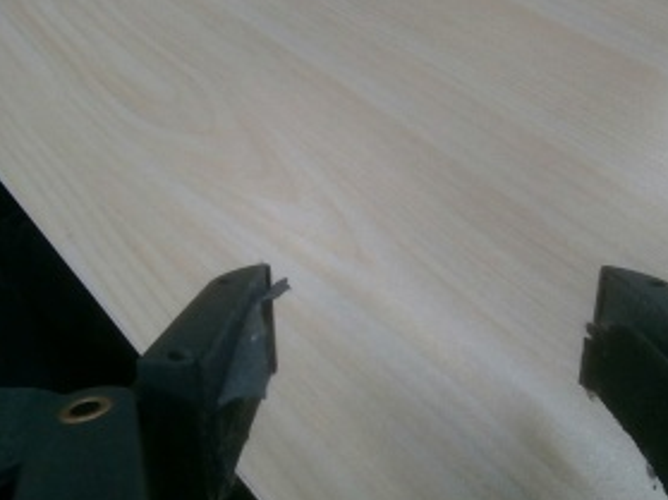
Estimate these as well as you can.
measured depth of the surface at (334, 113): 18.6 centimeters
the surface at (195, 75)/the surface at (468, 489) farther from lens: The surface at (195, 75)
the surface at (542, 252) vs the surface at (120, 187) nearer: The surface at (542, 252)
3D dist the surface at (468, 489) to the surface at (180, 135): 14.8 centimeters
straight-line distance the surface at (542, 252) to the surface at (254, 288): 9.2 centimeters
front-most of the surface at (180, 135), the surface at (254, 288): The surface at (254, 288)
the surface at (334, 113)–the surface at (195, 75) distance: 6.0 centimeters
